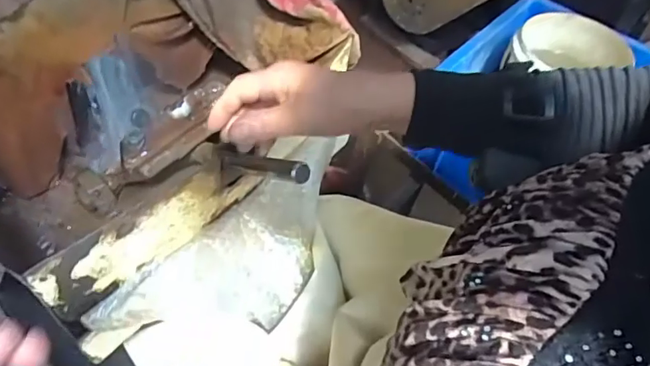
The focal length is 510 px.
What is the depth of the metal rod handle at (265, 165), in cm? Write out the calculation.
Edge pixels: (219, 154), (310, 175)
Physical span ≈ 8.7 cm
Apparent span = √((310 - 219)² + (175 - 154)²) = 93 px
Depth = focal length · physical span / apparent span = 510 · 8.7 / 93 = 47.7 cm
